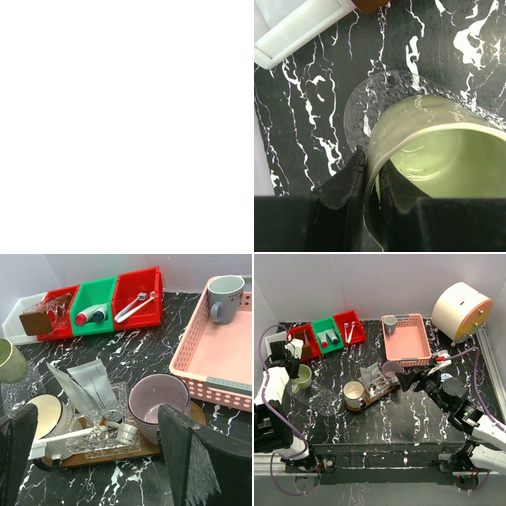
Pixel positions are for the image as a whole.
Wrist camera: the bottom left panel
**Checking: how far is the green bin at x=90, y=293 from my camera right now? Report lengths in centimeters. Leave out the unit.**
70.7

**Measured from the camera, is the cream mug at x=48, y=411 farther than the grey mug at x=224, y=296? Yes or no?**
No

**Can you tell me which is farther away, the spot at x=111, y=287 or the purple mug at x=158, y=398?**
spot at x=111, y=287

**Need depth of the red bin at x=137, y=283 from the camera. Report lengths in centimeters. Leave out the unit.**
66.4

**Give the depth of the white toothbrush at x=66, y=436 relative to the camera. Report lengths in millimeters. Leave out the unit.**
322

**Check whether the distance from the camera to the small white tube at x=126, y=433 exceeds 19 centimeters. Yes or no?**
Yes

